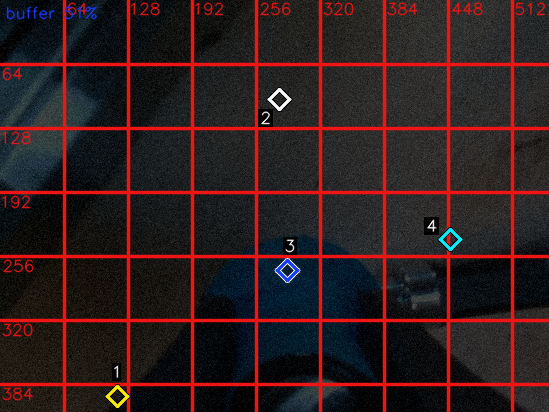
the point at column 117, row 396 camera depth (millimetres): 198
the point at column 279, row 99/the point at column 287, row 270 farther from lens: point at column 279, row 99
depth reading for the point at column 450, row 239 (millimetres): 220
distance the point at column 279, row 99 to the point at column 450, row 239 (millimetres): 93
